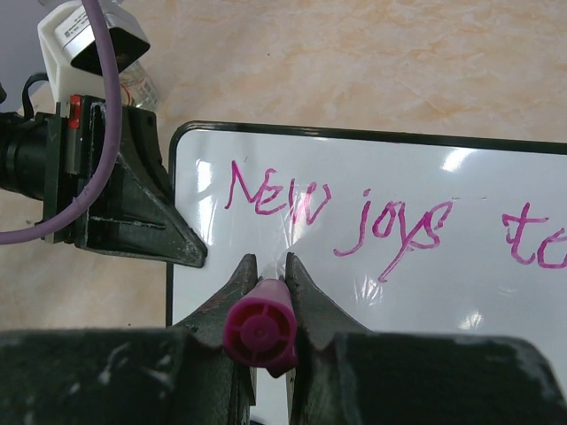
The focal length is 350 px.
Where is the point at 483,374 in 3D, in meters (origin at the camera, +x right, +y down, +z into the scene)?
(0.019, 0.015, 0.033)

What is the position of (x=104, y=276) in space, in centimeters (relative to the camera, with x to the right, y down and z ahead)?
(-18.8, 6.4, 36.1)

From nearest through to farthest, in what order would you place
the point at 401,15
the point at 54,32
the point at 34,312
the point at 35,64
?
the point at 54,32
the point at 34,312
the point at 401,15
the point at 35,64

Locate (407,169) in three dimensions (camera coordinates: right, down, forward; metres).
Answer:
(0.068, -0.025, 0.191)

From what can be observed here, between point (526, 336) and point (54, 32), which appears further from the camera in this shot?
point (54, 32)

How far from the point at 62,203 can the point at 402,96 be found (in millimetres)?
343

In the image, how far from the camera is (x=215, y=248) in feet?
0.78

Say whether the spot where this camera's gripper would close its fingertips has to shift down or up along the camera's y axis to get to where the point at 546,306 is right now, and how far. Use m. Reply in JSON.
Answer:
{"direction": "down", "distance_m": 0.028}

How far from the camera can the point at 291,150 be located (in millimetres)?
211

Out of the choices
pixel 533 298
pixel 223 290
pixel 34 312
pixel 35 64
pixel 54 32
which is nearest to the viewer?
pixel 223 290

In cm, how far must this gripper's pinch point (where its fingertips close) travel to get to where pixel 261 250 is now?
7.8

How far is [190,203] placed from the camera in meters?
0.24

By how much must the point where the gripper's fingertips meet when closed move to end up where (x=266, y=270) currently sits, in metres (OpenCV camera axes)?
(-0.007, 0.016, 0.077)

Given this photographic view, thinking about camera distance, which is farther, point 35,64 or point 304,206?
point 35,64

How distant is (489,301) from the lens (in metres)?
0.19

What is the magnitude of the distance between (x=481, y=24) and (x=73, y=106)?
0.44m

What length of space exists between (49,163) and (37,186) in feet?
0.10

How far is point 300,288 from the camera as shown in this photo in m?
0.10

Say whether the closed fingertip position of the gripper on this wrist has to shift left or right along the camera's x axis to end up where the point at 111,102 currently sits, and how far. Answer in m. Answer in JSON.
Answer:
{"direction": "left", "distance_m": 0.078}

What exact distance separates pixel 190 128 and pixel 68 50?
0.09 metres

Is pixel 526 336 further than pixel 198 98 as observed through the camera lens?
No

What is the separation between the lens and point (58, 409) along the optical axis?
0.03m

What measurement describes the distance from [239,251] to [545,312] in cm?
17.6

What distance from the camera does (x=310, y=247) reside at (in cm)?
21.5

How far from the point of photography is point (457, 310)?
7.59 inches

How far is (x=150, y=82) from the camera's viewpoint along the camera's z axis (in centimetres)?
43.6
